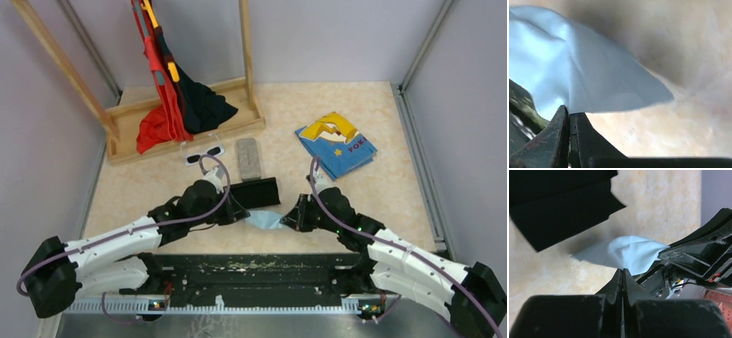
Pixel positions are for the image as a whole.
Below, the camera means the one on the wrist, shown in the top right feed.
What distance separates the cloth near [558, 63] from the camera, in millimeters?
About 152 mm.
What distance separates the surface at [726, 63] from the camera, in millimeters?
About 187 mm.
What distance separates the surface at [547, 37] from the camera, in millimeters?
About 159 mm.
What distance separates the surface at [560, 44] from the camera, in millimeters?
About 156 mm.
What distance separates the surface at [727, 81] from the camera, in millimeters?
About 187 mm.
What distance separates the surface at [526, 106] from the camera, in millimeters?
About 335 mm.
